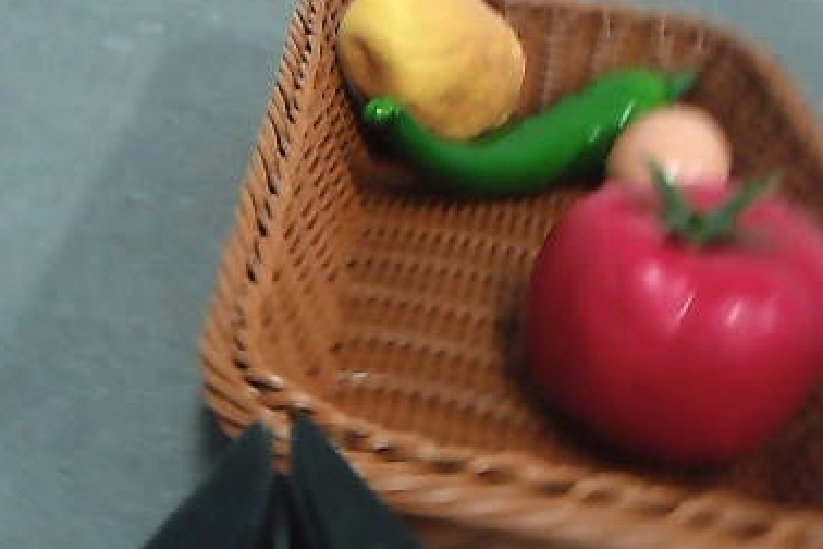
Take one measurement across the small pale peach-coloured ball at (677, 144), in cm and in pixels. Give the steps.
True size ≈ 4.2 cm
Endpoints: (614, 147), (729, 143)
Size in the image = sqrt((729 - 614)^2 + (147 - 143)^2) = 115 px
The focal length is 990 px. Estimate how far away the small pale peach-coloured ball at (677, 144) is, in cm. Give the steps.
Distance from the camera = focal length * true size / size in the image = 990 * 4.2 / 115 = 36.2 cm
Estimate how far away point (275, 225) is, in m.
0.261
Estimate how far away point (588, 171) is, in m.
0.395
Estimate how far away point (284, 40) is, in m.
0.513
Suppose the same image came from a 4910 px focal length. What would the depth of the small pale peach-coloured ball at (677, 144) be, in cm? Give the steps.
Distance from the camera = focal length * true size / size in the image = 4910 * 4.2 / 115 = 179.3 cm
